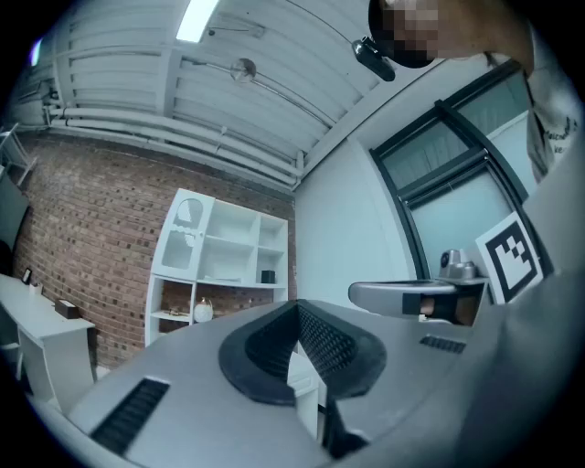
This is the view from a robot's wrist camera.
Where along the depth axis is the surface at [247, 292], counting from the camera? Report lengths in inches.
46 inches.
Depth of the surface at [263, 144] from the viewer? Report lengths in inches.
62 inches.
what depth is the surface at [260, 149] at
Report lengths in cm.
161 centimeters.
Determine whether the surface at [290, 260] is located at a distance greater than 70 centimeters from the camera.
Yes.
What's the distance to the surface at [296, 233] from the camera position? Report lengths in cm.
175 centimeters.
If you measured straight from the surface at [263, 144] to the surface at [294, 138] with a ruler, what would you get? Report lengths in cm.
40 centimeters.
